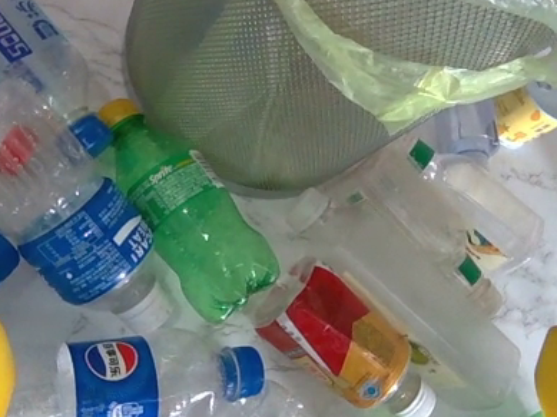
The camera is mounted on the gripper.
[INFO] lateral gap from the fingertips to the green bottle at (221, 258): Left 1.3 in
[INFO] approach-axis distance from the gripper tips to the green bottle at (221, 258): 8.0 in
